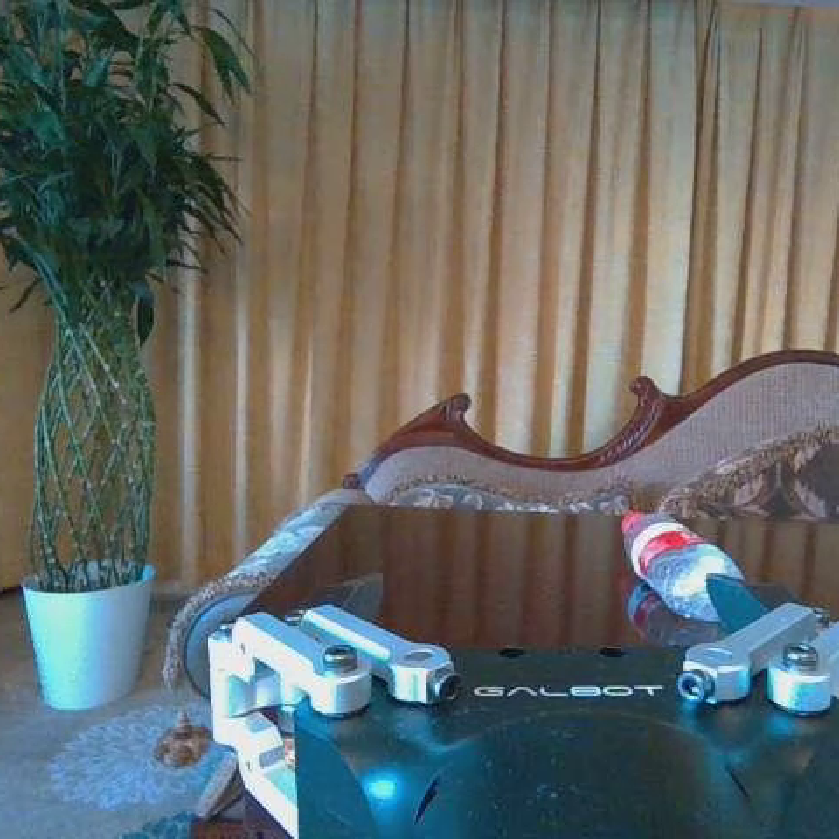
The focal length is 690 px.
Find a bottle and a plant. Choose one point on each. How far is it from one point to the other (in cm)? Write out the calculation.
Bottle: at (673, 560), depth ≈ 61.5 cm
Plant: at (91, 179), depth ≈ 177.6 cm
Gap across the image ≈ 145.3 cm
Depth gap = 177.6 - 61.5 = 116.1 cm
Straight-line distance = √(gap across the image² + depth gap²) = √(145.3² + 116.1²) = 186.0 cm
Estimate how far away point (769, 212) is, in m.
2.635
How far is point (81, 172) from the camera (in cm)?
175.2
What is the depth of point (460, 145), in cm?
253.3
